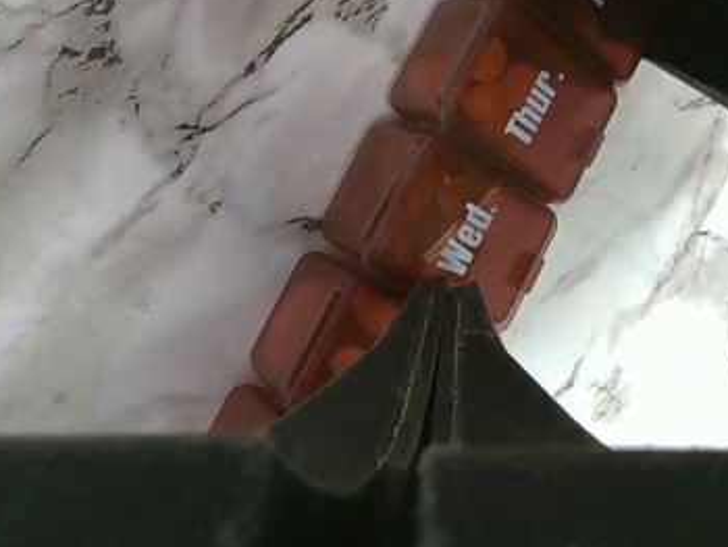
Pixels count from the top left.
In the real scene, the spot at (246,179) and the spot at (50,246) are separated by 3.4 centimeters, point to point.
The spot at (629,17) appears at a camera distance of 15.6 centimeters.
The range from the camera to the spot at (412,313) is 12.6 centimeters.
Measured from the camera, the spot at (246,179) is 15.4 centimeters away.
Subtracting the depth of the spot at (7,57) from that of the spot at (620,433) gives 10.2 centimeters.
